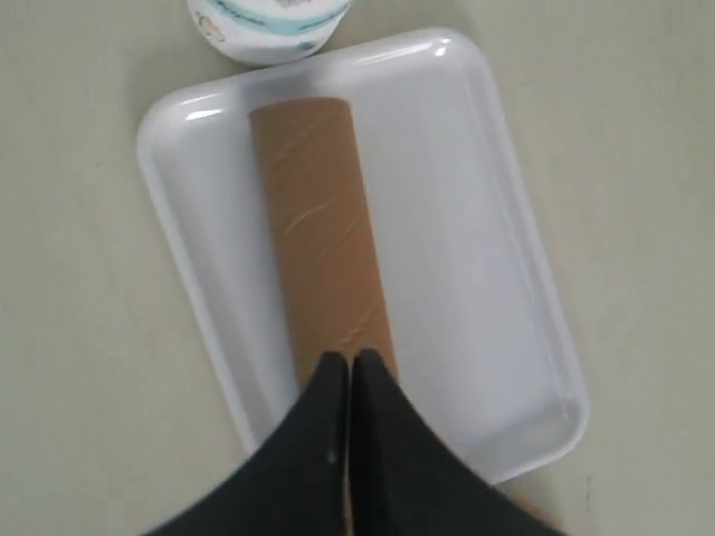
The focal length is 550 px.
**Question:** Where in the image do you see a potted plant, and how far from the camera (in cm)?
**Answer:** I can't answer that: there isn't a potted plant in the photo.

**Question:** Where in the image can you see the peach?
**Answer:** I can't spot any peach.

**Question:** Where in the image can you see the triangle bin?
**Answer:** No triangle bin in view, so I can't say.

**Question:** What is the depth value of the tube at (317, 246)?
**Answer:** I'd estimate 25.5 cm.

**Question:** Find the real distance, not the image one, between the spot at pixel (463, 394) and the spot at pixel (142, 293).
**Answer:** Roughly 18.7 cm.

